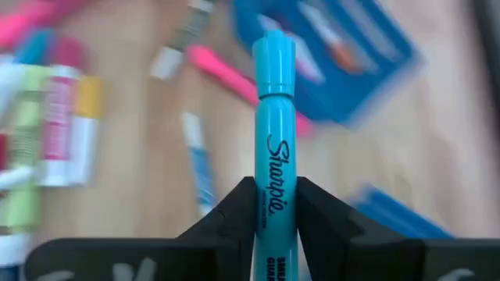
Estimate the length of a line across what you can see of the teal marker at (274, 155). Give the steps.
True size ≈ 1.5 cm
Edge pixels: (255, 155), (295, 155)
Apparent size = 295 - 255 = 40 px
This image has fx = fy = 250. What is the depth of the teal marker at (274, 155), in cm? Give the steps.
Distance = focal length * true size / apparent size = 250 * 1.5 / 40 = 9.4 cm
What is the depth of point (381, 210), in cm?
19.8
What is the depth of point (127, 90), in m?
0.215
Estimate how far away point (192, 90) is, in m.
0.228
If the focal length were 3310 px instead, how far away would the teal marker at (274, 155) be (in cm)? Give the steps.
Distance = focal length * true size / apparent size = 3310 * 1.5 / 40 = 124.1 cm
